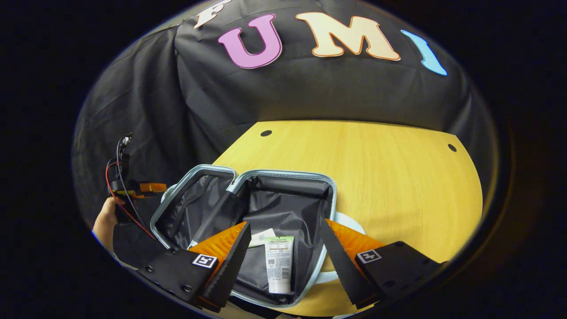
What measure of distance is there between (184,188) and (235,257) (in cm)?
39.6

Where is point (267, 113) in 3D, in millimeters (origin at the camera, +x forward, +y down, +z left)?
(680, -288, 80)

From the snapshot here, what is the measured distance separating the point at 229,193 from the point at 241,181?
0.150 feet

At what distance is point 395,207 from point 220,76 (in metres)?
0.915

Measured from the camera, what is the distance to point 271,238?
25.1 cm

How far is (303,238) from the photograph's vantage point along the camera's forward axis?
243 millimetres

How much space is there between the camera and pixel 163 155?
0.632 meters

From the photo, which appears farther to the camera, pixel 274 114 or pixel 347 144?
pixel 274 114

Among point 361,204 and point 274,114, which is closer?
point 361,204

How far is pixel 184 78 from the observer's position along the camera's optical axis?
0.563 m

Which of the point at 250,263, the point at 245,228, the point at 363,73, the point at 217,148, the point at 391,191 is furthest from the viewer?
the point at 217,148

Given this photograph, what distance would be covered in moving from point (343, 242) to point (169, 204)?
1.553ft

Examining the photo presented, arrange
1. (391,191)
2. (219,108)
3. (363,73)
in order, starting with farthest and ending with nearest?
(219,108)
(363,73)
(391,191)

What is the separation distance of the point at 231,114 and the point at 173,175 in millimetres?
597

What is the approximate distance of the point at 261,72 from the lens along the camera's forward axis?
50.8cm

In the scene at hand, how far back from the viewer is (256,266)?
212mm

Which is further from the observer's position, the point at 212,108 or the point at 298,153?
the point at 212,108

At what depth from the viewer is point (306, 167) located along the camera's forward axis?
1.395 feet

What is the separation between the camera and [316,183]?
0.930 ft

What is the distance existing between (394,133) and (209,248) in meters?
0.673

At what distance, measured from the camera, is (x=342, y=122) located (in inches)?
23.14

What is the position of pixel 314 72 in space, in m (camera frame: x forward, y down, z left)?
(0.457, -0.413, -0.126)

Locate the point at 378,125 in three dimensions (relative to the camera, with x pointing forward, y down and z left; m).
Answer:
(0.510, -0.189, -0.424)
